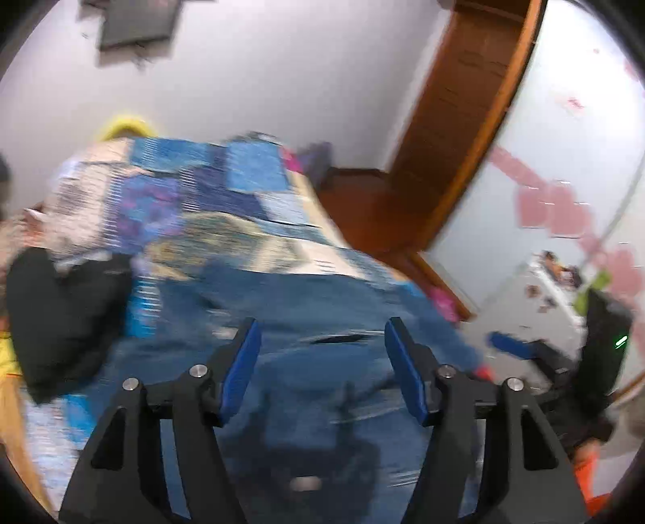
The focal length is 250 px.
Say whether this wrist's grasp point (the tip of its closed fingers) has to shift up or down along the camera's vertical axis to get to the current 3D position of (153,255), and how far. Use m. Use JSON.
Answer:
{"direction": "up", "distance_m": 0.042}

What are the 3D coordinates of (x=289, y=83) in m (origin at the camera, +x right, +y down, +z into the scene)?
(-0.201, -1.050, 1.196)

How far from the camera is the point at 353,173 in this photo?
2.123 m

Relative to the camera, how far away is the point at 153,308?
0.304m

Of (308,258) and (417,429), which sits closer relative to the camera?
(417,429)

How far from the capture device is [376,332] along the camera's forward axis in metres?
0.316

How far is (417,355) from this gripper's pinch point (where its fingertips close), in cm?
6.0

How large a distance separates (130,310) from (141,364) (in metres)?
0.102

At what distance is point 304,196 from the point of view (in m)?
0.737

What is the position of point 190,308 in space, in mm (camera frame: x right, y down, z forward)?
(-167, 62, 277)

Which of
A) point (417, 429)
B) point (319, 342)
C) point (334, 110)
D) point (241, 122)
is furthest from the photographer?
point (334, 110)

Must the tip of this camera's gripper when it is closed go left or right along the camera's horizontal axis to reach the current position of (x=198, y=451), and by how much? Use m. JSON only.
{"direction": "left", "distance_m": 0.031}

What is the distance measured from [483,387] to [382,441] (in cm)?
18.6

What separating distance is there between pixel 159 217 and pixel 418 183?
1.967 metres

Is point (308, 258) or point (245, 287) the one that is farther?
point (308, 258)

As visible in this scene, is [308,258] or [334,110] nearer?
[308,258]

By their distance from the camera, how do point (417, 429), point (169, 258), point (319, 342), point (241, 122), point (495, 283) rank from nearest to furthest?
point (417, 429) → point (319, 342) → point (169, 258) → point (495, 283) → point (241, 122)

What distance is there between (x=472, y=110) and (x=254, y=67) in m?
1.483

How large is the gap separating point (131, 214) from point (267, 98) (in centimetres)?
118.6

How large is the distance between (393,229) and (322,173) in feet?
2.060

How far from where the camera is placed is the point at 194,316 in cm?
27.3

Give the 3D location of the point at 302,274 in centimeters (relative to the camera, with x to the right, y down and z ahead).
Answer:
(-2.8, 2.0, 33.7)

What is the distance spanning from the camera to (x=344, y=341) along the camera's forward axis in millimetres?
291

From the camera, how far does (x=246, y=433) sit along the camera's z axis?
18.9cm

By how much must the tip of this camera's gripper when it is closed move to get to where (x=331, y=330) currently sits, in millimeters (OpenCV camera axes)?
(11, 55, 177)

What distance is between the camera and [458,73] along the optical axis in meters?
1.272

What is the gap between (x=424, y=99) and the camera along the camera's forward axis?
1601mm
